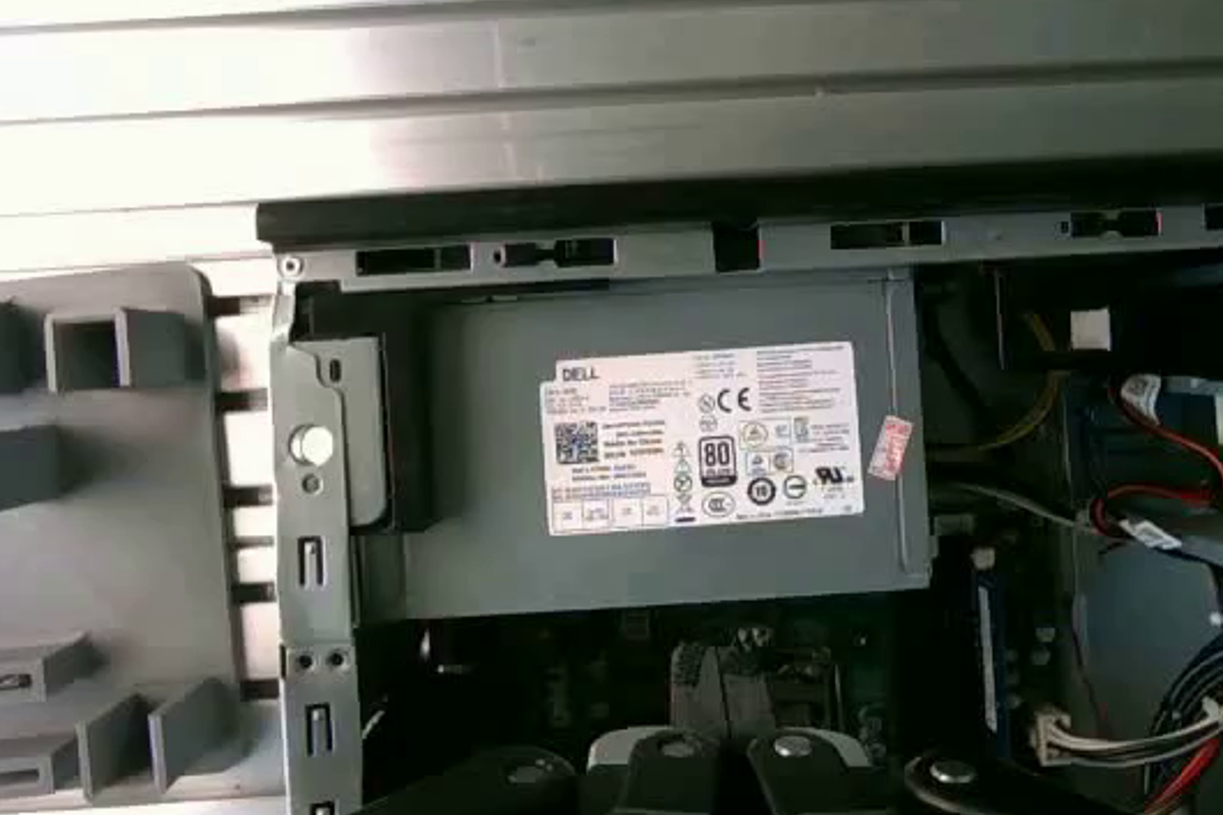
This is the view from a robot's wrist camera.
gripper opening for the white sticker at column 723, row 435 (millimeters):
42
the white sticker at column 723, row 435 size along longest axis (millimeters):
77
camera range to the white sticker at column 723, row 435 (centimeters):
22.4
